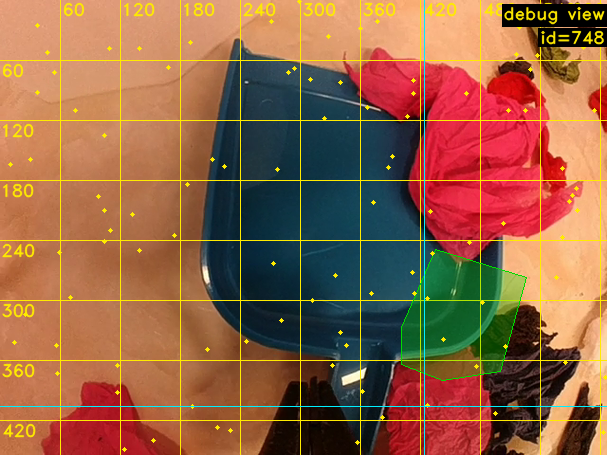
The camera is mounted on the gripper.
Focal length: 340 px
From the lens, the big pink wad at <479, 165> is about 0.121 m away.
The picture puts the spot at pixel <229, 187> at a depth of 0.120 m.
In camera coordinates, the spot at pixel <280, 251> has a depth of 0.123 m.
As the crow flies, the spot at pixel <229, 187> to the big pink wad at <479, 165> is 0.098 m.
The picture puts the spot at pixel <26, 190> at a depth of 0.110 m.
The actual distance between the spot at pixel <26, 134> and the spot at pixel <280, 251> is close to 0.129 m.
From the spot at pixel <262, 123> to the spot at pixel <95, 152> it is 0.071 m.
